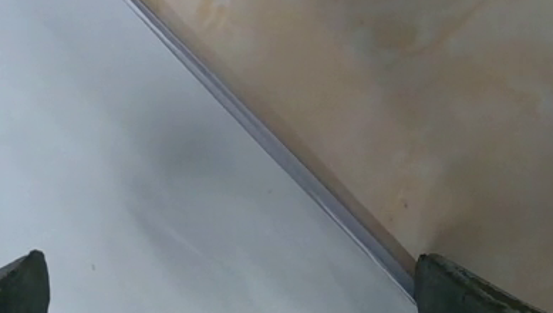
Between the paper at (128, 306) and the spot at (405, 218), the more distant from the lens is the paper at (128, 306).
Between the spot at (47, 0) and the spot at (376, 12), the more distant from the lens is the spot at (47, 0).
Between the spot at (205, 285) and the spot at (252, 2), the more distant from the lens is the spot at (205, 285).
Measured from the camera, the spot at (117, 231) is 8 in away.
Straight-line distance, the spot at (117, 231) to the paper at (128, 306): 1 in.
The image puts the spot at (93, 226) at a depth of 8 in.
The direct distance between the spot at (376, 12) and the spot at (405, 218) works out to 2 in.
